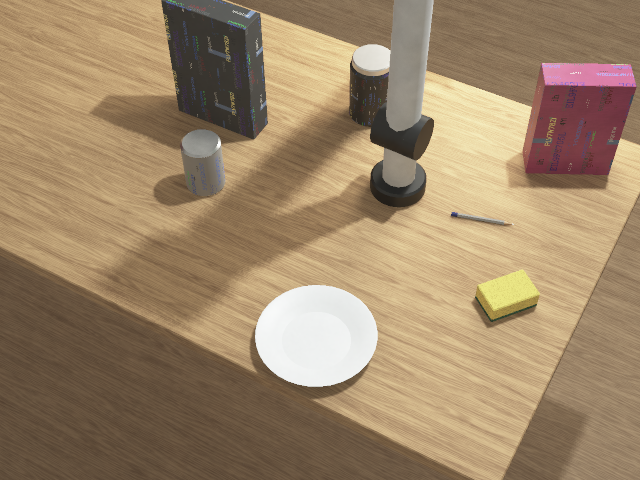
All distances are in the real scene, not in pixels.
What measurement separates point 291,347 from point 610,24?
2.435 meters

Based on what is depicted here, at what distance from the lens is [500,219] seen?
1775mm

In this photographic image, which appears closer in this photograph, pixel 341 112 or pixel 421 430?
pixel 421 430

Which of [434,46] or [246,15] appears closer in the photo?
[246,15]

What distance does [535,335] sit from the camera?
5.282 ft

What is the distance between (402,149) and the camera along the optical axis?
5.528 ft

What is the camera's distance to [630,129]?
3.179m

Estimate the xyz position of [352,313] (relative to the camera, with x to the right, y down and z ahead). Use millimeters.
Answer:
(55, 124, 1627)

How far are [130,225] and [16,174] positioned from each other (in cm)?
27.0

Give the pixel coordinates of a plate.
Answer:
(316,335)

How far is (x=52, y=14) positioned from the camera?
2.179 m

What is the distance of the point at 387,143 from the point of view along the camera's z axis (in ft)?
5.561

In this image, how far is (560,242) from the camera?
5.703ft

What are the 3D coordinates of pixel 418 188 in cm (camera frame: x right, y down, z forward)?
(18.1, -9.5, 177.9)

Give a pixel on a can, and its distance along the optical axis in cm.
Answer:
(203, 162), 174.4 cm

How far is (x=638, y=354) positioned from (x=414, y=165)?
46.84 inches

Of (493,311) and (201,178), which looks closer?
(493,311)

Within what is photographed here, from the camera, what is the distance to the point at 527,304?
163.0 cm

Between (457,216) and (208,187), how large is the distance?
1.521ft
